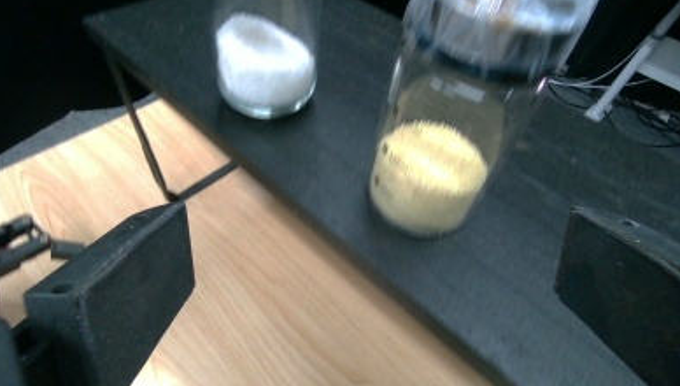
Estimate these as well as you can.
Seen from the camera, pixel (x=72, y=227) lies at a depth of 0.415 m.
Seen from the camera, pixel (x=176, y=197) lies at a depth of 0.442 m.
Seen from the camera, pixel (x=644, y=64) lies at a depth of 1.436 m.
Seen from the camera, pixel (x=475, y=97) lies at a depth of 0.127 m.
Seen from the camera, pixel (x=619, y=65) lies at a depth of 1.646 m.
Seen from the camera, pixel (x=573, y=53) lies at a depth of 1.810 m.
